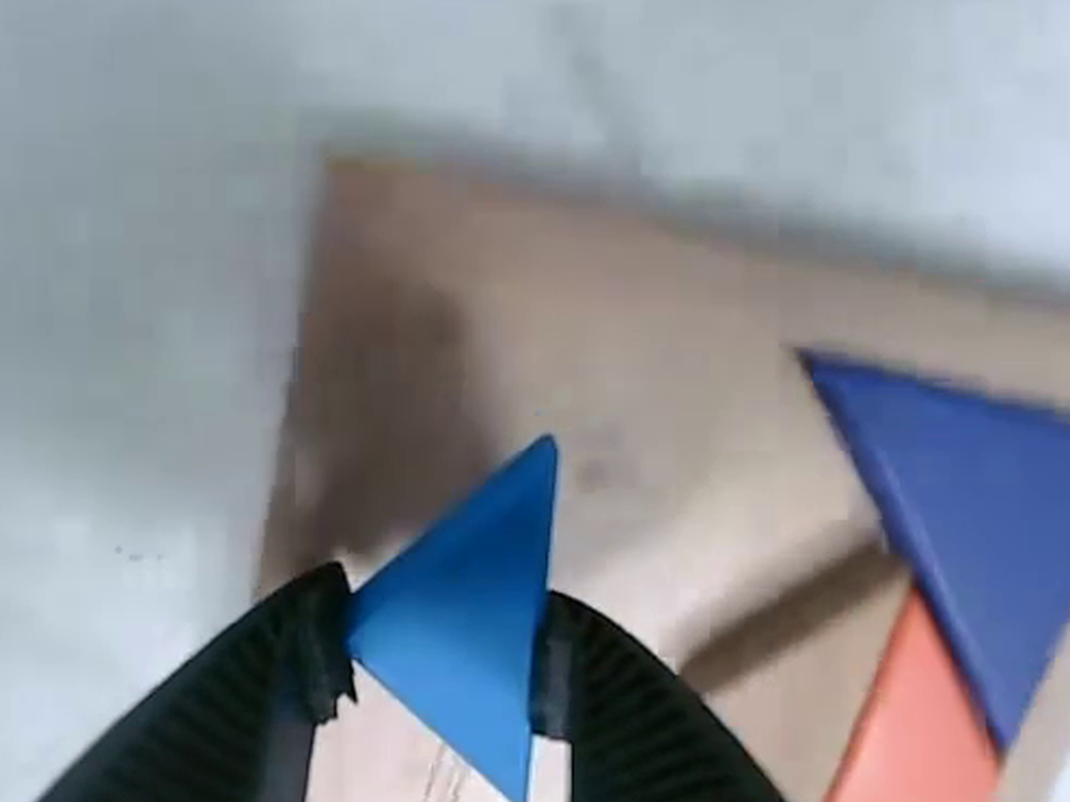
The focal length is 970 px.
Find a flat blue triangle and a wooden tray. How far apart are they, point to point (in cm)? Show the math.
Flat blue triangle: pixel (464, 628), depth: about 11.0 cm
Wooden tray: pixel (415, 365), depth: about 11.9 cm
Difference across the image: about 3.1 cm
Depth difference = 11.9 - 11.0 = 0.9 cm
Total distance = sqrt(difference across the image^2 + depth difference^2) = sqrt(3.1^2 + 0.9^2) = 3.2 cm
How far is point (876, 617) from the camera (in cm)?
13.5
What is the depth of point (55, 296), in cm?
11.1
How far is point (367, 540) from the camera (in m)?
0.13
